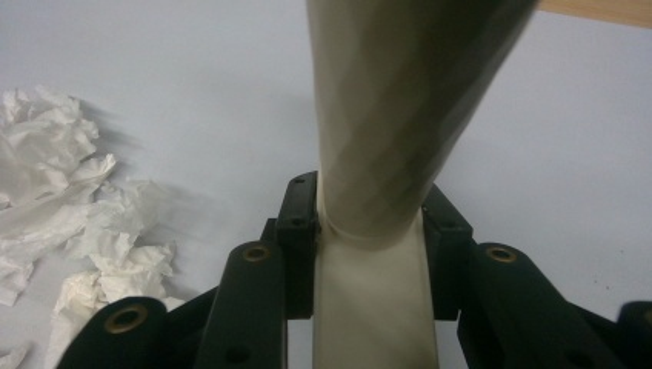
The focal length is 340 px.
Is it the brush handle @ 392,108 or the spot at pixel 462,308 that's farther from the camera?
spot at pixel 462,308
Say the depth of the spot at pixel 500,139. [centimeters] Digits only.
20.1
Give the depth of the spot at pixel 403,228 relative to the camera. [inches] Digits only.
3.1
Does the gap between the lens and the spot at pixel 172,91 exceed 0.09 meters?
Yes
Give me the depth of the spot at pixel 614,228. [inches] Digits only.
6.8
